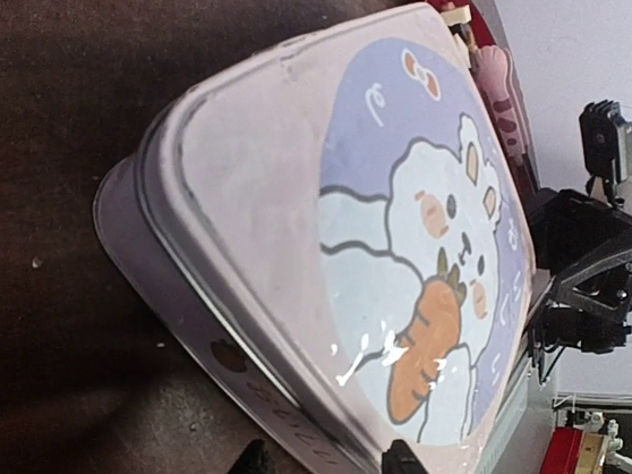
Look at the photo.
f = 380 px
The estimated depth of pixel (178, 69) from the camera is 12.9 centimetres.
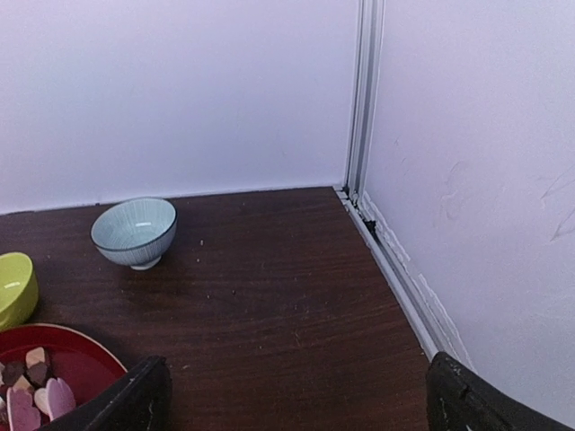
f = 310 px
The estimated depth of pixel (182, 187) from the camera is 52.2 centimetres.
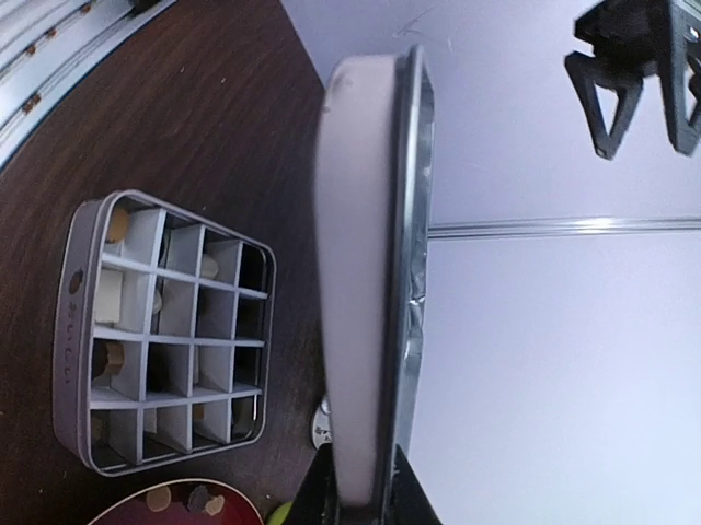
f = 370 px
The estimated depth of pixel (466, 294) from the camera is 81.8 centimetres.
